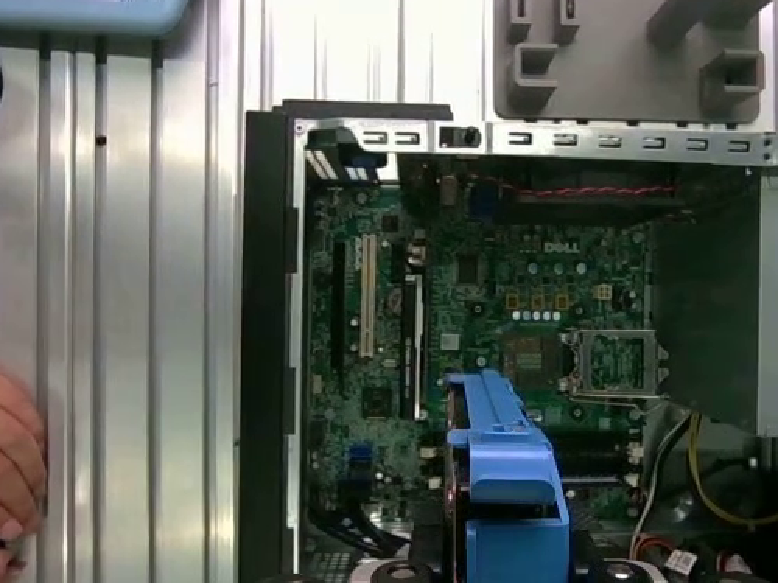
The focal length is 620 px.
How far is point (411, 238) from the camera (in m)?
0.446
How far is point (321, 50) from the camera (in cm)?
46.4
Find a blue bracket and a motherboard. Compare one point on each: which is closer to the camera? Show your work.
Blue bracket: at (517, 551), depth: about 12.5 cm
Motherboard: at (417, 302), depth: about 43.4 cm
Depths: 12.5 < 43.4
Closer: blue bracket
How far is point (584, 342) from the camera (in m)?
0.453
